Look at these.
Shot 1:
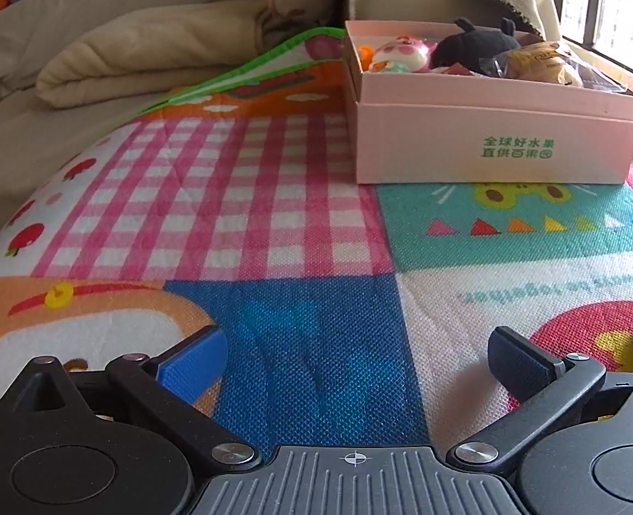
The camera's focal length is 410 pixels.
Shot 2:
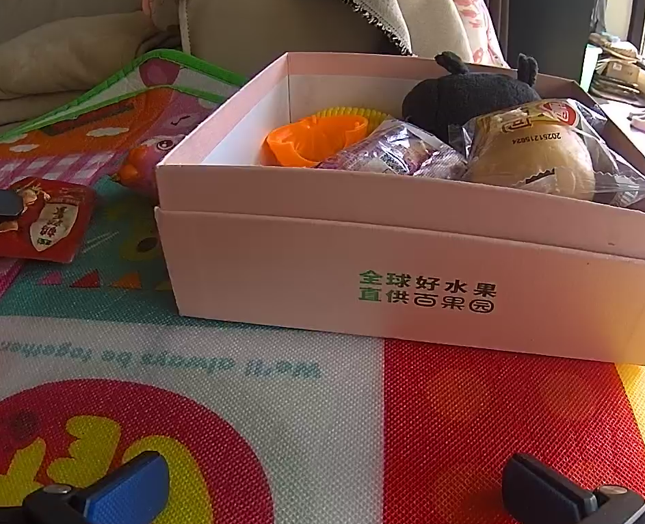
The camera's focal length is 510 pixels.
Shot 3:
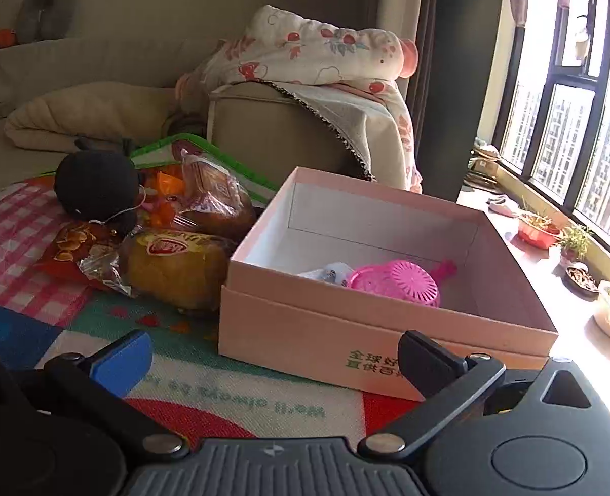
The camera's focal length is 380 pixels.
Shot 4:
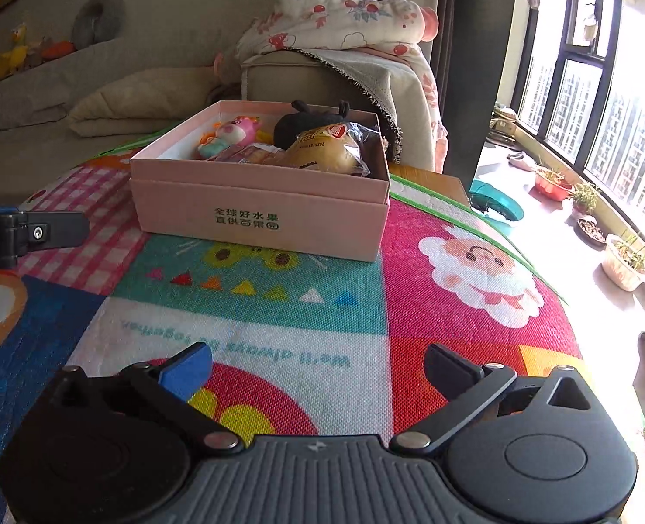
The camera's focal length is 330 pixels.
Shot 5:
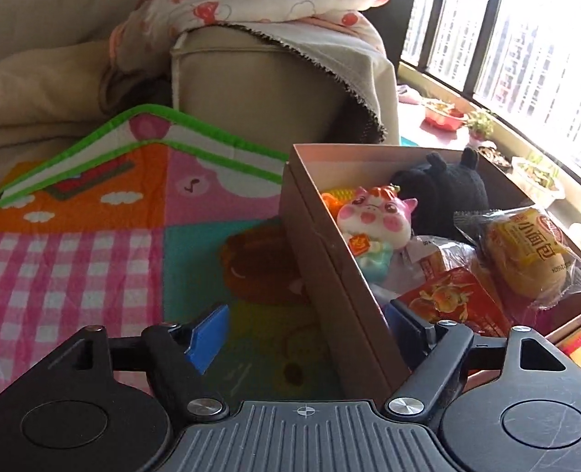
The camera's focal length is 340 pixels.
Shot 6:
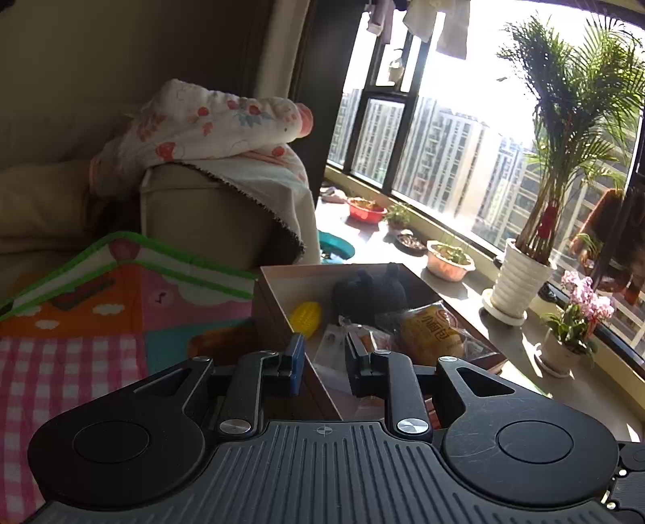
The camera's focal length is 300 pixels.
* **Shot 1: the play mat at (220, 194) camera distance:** 24.4 cm
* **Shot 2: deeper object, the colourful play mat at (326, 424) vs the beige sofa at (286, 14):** The beige sofa
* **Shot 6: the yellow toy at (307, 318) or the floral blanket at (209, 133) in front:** The yellow toy
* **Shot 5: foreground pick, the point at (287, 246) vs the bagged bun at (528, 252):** The bagged bun at (528, 252)
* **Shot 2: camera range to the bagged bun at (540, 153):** 18.2 cm
